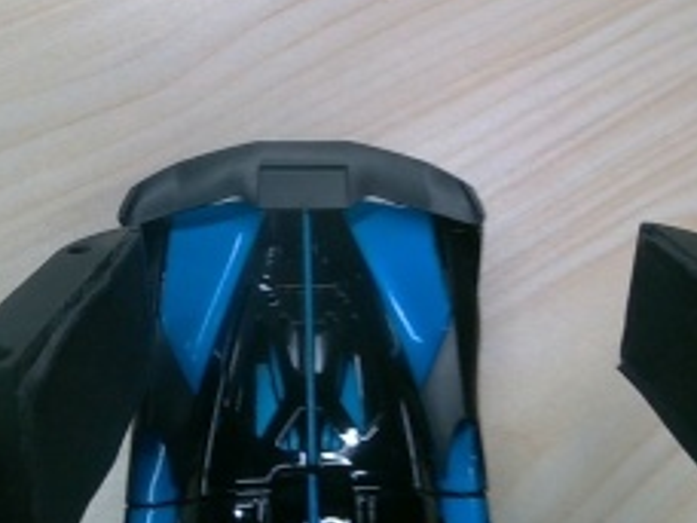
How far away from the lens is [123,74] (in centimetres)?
17.0

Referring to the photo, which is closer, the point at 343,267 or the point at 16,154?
the point at 343,267

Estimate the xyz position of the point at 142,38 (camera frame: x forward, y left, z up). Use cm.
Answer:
(17.4, 5.6, 6.0)

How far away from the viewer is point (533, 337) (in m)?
0.156

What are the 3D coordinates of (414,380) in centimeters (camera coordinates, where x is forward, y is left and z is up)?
(12.0, -1.2, -2.1)

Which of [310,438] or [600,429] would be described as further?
[600,429]

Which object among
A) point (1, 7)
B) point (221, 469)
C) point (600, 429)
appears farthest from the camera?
point (1, 7)

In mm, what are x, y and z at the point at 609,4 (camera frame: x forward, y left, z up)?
(196, -78, 77)

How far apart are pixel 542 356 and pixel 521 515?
0.035 m

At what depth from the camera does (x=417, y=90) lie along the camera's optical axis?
0.583 feet

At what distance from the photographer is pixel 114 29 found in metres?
0.174

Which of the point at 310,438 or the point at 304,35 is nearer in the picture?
the point at 310,438

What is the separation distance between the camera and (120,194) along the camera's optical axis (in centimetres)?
15.8

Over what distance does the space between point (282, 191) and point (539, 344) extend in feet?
0.236

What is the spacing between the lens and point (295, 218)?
4.90 inches

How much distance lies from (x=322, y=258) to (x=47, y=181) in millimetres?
78

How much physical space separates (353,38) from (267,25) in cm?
2.4

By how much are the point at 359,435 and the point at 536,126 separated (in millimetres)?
102

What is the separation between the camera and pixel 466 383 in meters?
0.122

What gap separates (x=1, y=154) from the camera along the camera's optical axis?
0.518ft

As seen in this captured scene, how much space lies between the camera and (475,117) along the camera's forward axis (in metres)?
0.176

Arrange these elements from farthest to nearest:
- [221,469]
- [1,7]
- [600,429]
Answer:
[1,7]
[600,429]
[221,469]

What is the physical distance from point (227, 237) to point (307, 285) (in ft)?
0.057
